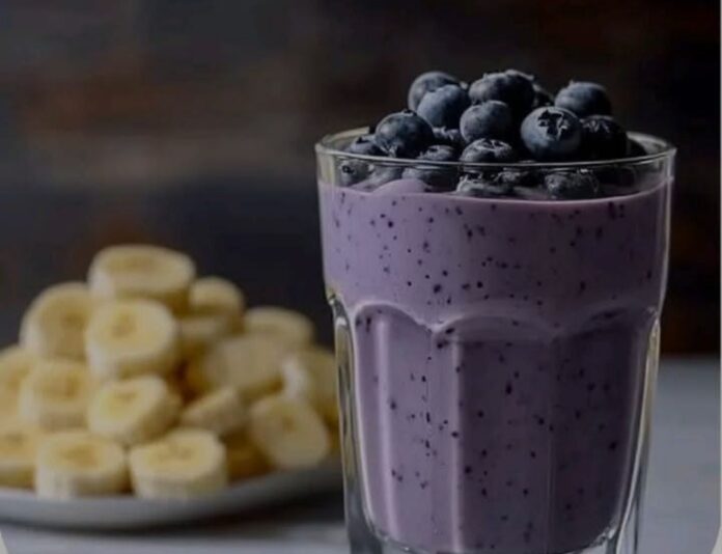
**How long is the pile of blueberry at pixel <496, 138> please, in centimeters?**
6.8 centimeters.

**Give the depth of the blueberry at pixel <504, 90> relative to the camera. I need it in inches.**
18.3 inches.

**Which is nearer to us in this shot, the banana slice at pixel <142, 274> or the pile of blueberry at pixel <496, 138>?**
The pile of blueberry.

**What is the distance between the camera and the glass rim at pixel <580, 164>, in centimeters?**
45.0 centimeters.

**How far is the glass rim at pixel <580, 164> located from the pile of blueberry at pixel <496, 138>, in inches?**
0.8 inches.

